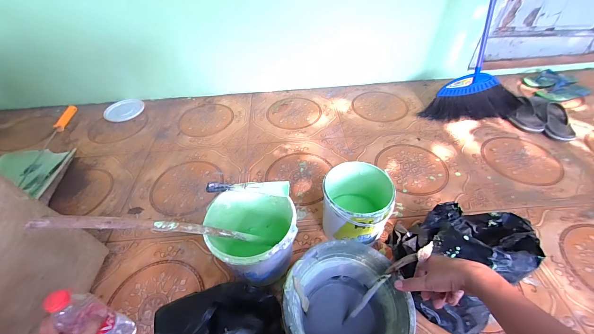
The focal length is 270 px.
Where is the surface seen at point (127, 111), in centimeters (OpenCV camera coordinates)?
(-80.1, -26.3, 127.9)

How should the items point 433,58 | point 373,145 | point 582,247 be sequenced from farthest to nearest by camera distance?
point 433,58 > point 373,145 > point 582,247

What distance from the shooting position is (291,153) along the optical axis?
1055 millimetres

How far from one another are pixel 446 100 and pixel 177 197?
117.3 cm

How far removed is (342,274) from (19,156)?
1.237 meters

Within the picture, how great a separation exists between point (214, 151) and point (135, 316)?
0.597 meters

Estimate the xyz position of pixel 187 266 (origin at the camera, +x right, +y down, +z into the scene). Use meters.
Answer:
(-0.305, 0.275, 0.749)

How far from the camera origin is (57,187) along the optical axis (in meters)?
0.964

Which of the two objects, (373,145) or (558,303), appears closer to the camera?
(558,303)

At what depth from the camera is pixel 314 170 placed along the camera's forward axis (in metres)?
0.981

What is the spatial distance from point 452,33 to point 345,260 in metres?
1.193

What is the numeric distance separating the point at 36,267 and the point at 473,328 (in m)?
0.910

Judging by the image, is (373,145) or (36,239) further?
(373,145)

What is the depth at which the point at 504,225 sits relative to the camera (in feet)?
2.263

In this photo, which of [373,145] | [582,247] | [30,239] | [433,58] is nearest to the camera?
[30,239]

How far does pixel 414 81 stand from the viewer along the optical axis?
139.7 centimetres

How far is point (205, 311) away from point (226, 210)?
0.236 metres

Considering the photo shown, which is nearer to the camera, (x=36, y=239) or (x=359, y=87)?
(x=36, y=239)

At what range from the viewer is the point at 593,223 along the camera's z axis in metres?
0.776

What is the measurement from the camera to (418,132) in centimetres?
110.0

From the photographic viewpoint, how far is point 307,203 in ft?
2.899

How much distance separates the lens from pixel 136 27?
52.16 inches

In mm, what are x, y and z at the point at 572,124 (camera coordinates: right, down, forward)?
(1090, -169, 1069)
